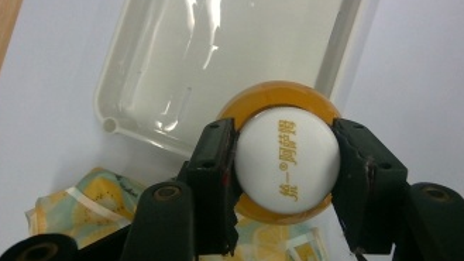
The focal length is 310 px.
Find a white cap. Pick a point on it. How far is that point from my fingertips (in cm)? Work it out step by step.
Where the fingertips would meet: pixel (281, 154), depth: about 11.4 cm
White cap: pixel (287, 158), depth: about 9.3 cm
Forward = object depth - fingertip depth = 9.3 - 11.4 = -2.1 cm
Right of the fingertips: about 0.0 cm
Down from the fingertips: about 0.0 cm
Total distance = sqrt(forward^2 + right^2 + down^2) = sqrt((-2.1)^2 + 0.0^2 + 0.0^2) = 2.1 cm
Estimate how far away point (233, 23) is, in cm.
30.5
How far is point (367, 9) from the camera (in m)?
0.30
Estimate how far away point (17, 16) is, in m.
0.33
